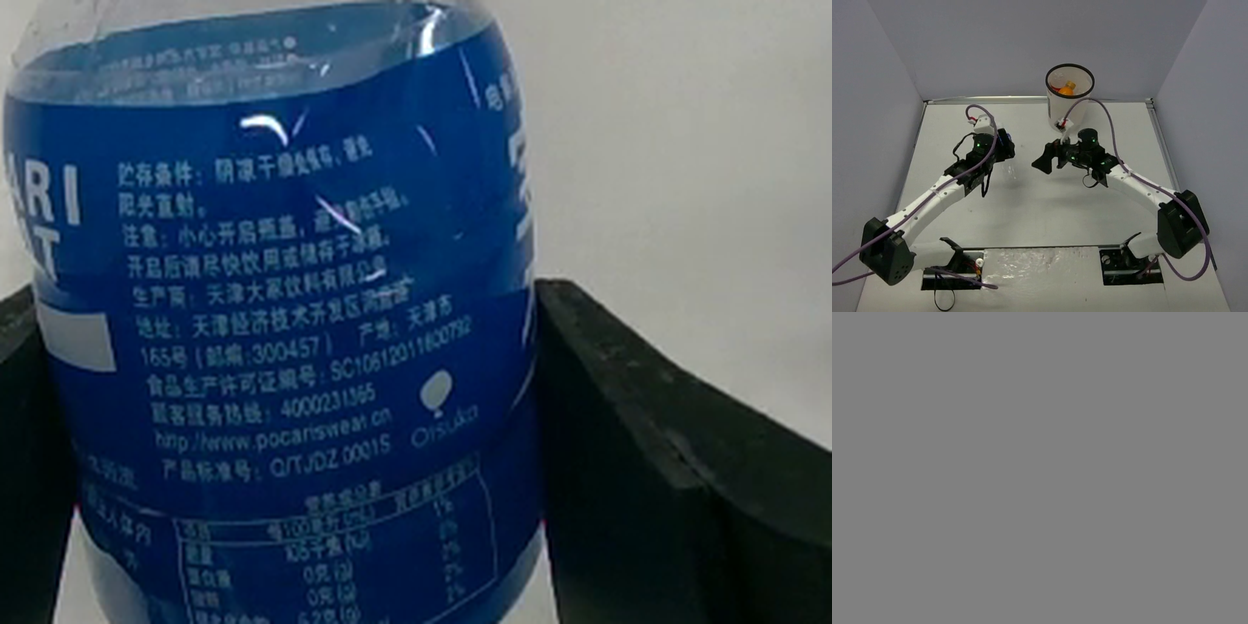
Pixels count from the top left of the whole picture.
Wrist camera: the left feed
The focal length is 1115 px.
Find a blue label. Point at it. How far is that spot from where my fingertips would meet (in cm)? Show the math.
Where the fingertips would meet: at (313, 301), depth ≈ 14.9 cm
Blue label: at (282, 271), depth ≈ 10.1 cm
Forward = object depth - fingertip depth = 10.1 - 14.9 = -4.8 cm
Right of the fingertips ≈ -0.1 cm
Down from the fingertips ≈ -0.8 cm
Distance = sqrt(forward^2 + right^2 + down^2) = sqrt((-4.8)^2 + (-0.1)^2 + (-0.8)^2) = 4.9 cm
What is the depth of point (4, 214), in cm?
29.8
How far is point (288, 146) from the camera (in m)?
0.100
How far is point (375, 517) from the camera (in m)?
0.108
